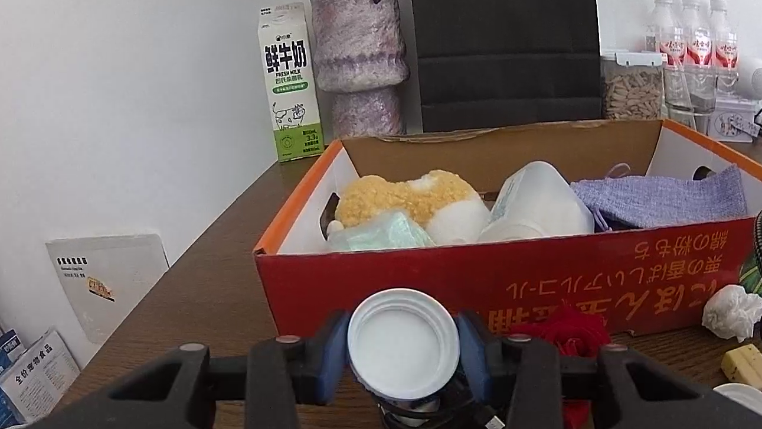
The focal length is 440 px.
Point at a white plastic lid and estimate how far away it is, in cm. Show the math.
Position in the image: (403, 342)
Edges: (403, 288), (403, 401)
Size in pixels = 401 - 288 = 113 px
Real size: about 3.6 cm
Depth = focal length * real size / size in pixels = 440 * 3.6 / 113 = 14.0 cm
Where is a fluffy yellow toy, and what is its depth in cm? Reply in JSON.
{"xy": [439, 201], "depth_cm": 29.5}
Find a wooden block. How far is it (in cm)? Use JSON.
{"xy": [744, 363], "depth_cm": 16.3}
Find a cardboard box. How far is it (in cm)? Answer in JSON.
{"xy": [652, 280], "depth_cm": 19.7}
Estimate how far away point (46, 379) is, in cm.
91.5
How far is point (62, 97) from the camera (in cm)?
73.0
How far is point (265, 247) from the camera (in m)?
0.21
